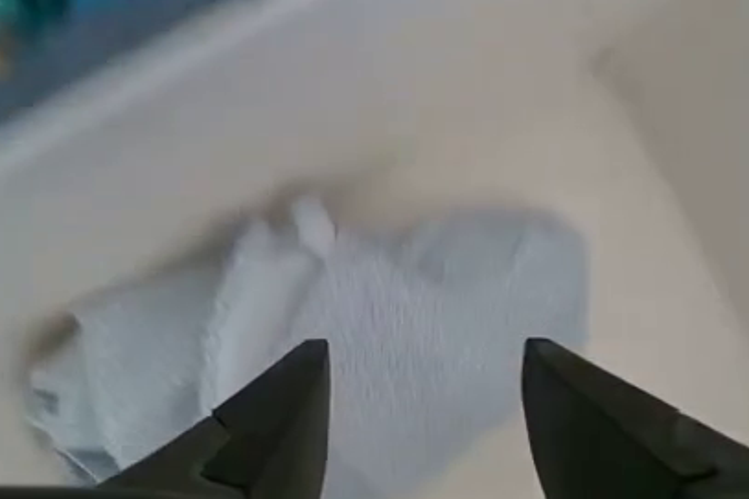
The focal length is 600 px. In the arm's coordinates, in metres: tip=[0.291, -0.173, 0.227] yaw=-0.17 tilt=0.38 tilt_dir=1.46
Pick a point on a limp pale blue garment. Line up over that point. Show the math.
Limp pale blue garment: pixel (376, 345)
Where the gripper would land: (396, 314)
Offset right in the picture ~ -0.010 m
Offset up in the picture ~ -0.014 m
Picture right, in the arm's axes = (cos(yaw), sin(yaw)) = (cos(-0.17), sin(-0.17)) = (0.986, -0.169)
Picture up, in the arm's axes = (-sin(yaw), cos(yaw)) = (0.169, 0.986)
Move = offset right * picture right + offset up * picture up = -0.010 * (0.986, -0.169) + (-0.014) * (0.169, 0.986) = (-0.012, -0.012) m
Goal = tip + move = (0.291, -0.173) + (-0.012, -0.012) = (0.279, -0.185) m
Length of the move = sqrt((-0.012)**2 + (-0.012)**2) = 0.017 m
Already lined up (within 0.02 m)? 0.017 < 0.02, so yes
